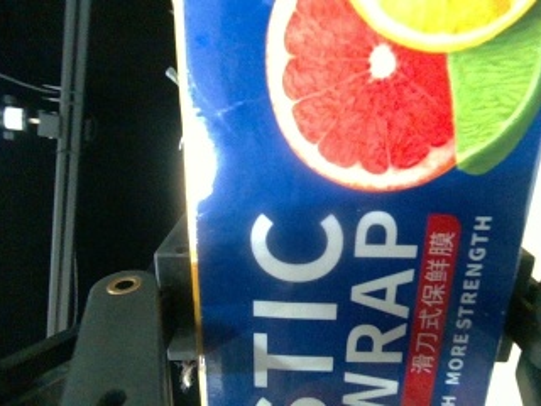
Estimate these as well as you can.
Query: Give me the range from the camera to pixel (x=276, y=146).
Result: 6.2 centimetres
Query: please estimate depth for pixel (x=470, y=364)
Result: 7.2 centimetres
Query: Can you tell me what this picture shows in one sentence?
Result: A blue box of plastic wrap with citrus slices printed on it is seen close up between dark gripper parts, with a black background and a metal pole to the left.
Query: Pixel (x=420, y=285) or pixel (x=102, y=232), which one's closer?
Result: pixel (x=420, y=285)
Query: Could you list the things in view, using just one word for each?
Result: Box, gripper, pole, light.
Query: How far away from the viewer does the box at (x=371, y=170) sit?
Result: 6.2 centimetres
